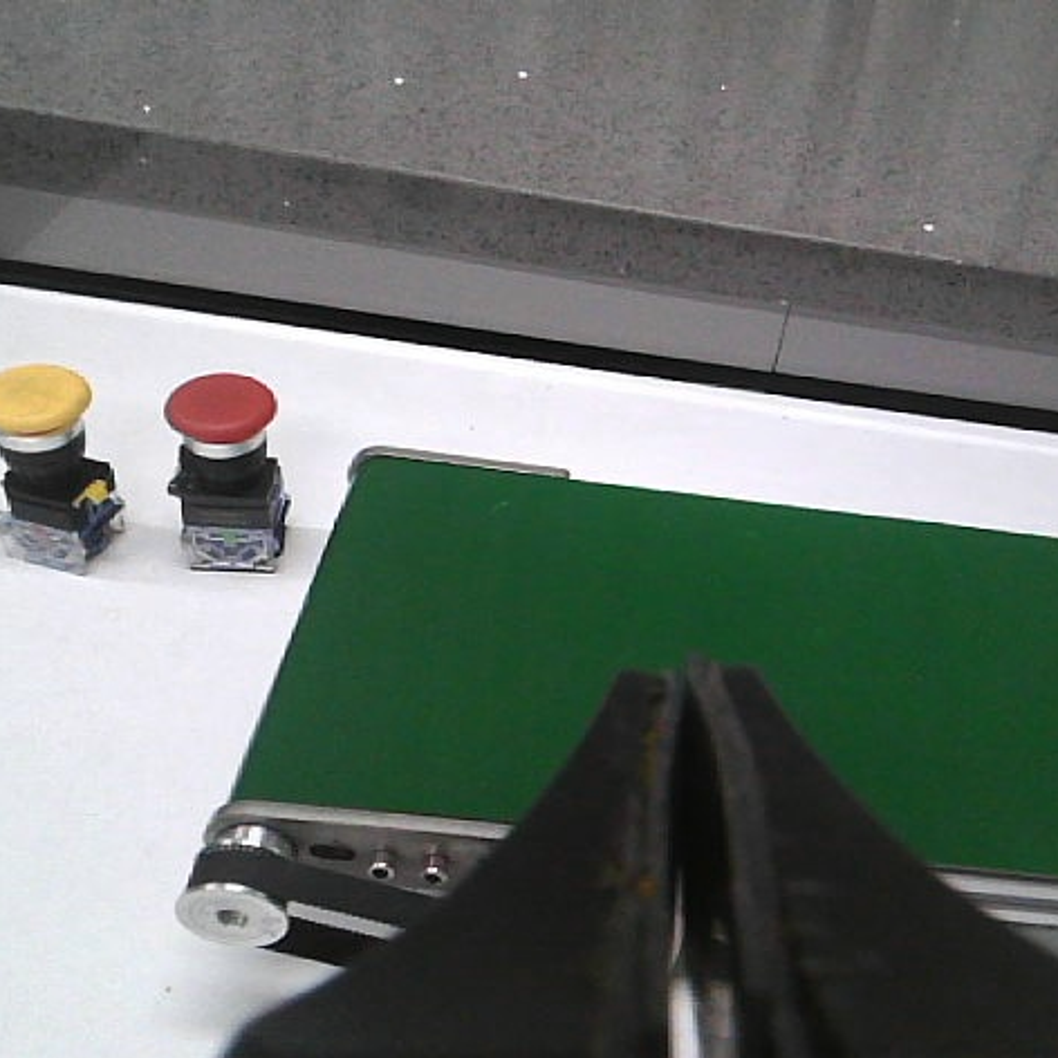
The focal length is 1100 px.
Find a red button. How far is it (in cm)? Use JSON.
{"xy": [227, 469], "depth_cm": 41.6}
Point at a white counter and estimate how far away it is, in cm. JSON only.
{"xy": [117, 718], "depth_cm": 38.7}
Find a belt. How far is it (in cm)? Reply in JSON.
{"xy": [855, 675], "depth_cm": 36.1}
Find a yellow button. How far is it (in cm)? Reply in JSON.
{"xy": [39, 460], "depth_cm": 40.5}
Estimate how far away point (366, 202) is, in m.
0.54
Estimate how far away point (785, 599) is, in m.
0.38
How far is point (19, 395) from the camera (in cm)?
39.8
